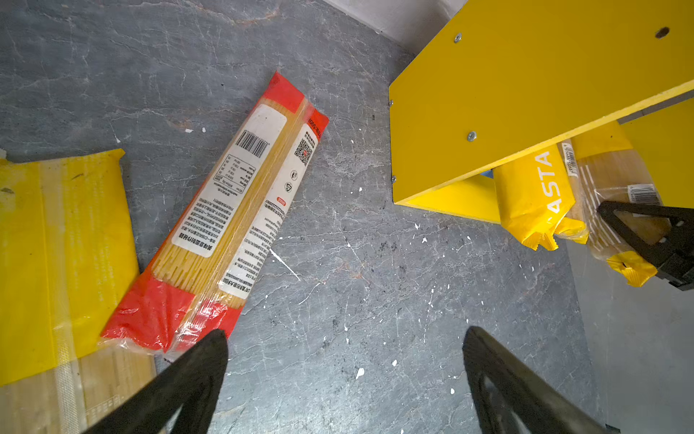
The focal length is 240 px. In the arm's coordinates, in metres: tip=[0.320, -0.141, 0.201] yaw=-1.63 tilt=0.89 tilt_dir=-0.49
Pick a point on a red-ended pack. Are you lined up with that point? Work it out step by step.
Red-ended pack: at (186, 297)
Where the gripper would land if it went straight down: (259, 312)
Gap right in the picture ≈ -0.065 m
Gap up in the picture ≈ 0.015 m
Picture right, in the arm's axes = (cos(yaw), sin(yaw)) = (cos(-1.63), sin(-1.63)) = (-0.059, -0.998)
Picture up, in the arm's axes = (-sin(yaw), cos(yaw)) = (0.998, -0.059)
Move = gap right × picture right + gap up × picture up = -0.065 × (-0.059, -0.998) + 0.015 × (0.998, -0.059) = (0.019, 0.064) m
Goal = tip + move = (0.320, -0.141) + (0.019, 0.064) = (0.339, -0.077) m
Distance to move = √(0.019² + 0.064²) = 0.067 m
Lined up (within 0.02 m)? 0.067 ≥ 0.02, so no
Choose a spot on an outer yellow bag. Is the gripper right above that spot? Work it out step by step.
Outer yellow bag: at (536, 199)
Where the gripper would land if it went straight down: (259, 312)
Gap right in the picture ≈ 0.204 m
Gap up in the picture ≈ 0.092 m
Picture right, in the arm's axes = (cos(yaw), sin(yaw)) = (cos(-1.63), sin(-1.63)) = (-0.059, -0.998)
Picture up, in the arm's axes = (-sin(yaw), cos(yaw)) = (0.998, -0.059)
Move = gap right × picture right + gap up × picture up = 0.204 × (-0.059, -0.998) + 0.092 × (0.998, -0.059) = (0.080, -0.209) m
Goal = tip + move = (0.320, -0.141) + (0.080, -0.209) = (0.400, -0.350) m
Distance to move = √(0.080² + (-0.209)²) = 0.224 m
Lined up (within 0.02 m)? 0.224 ≥ 0.02, so no
